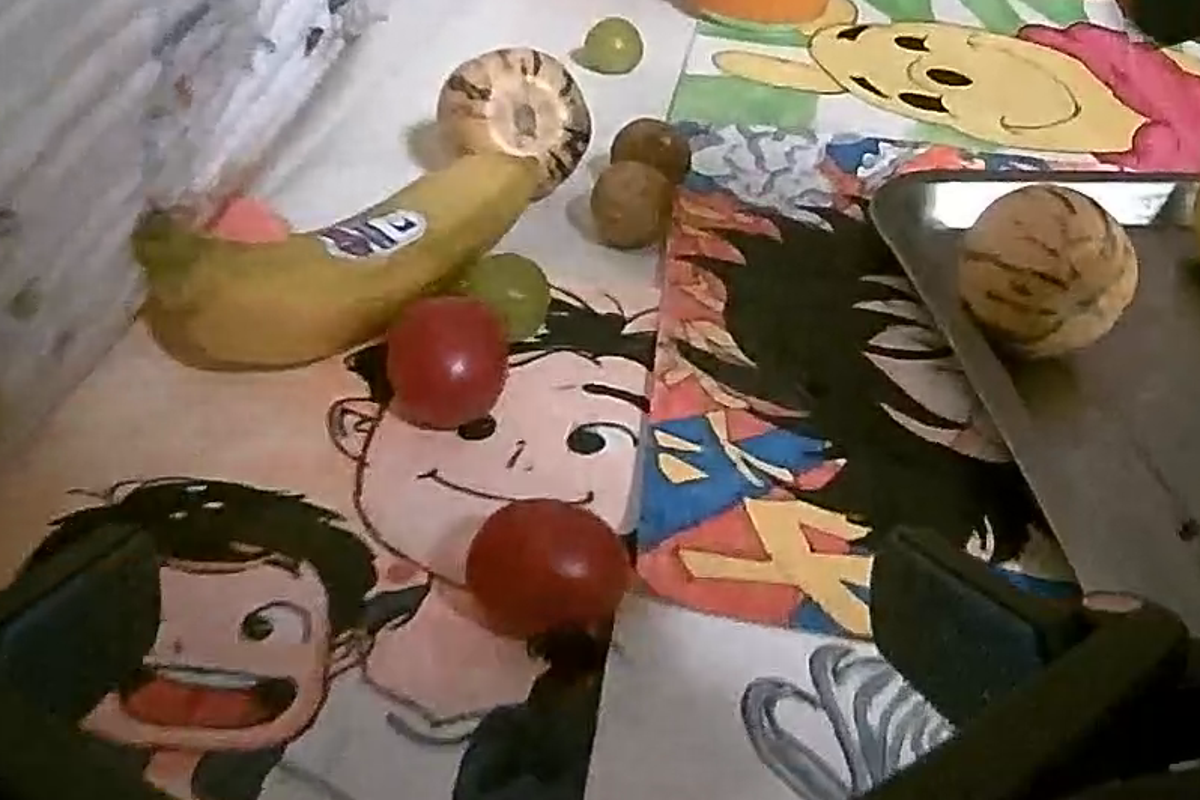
(1) If this photo were flipped top-to-bottom, which side of the striped round fruit at pixel (1047, 289) would the red grape at pixel (546, 567) be on: left or right? Format: JSON
Solution: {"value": "left"}
(2) A list of the two items meant to run from left to right was accidentally written right to left. Which item heads that mistaken list, the striped round fruit at pixel (1047, 289) or the red grape at pixel (546, 567)? Format: JSON
Solution: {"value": "the striped round fruit"}
